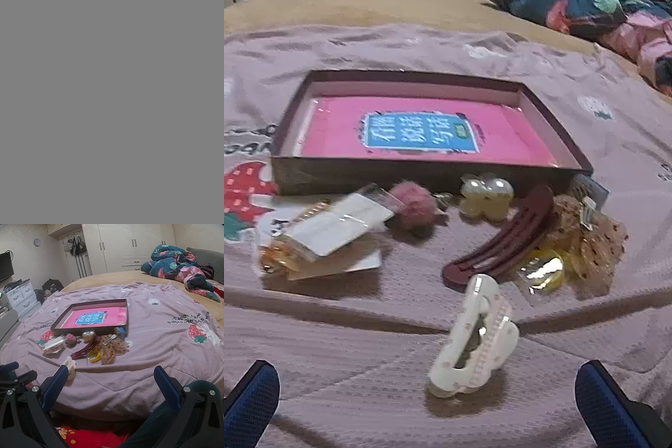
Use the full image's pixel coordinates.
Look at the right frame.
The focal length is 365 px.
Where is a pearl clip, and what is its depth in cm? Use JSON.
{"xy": [485, 194], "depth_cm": 29.0}
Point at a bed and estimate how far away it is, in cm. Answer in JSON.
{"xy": [485, 17], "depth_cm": 99.4}
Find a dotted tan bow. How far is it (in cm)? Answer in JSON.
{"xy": [597, 239], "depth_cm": 26.0}
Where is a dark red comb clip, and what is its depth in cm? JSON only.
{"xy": [502, 239], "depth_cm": 27.3}
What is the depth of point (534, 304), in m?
0.25
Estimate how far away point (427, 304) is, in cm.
24.2
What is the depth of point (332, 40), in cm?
59.9
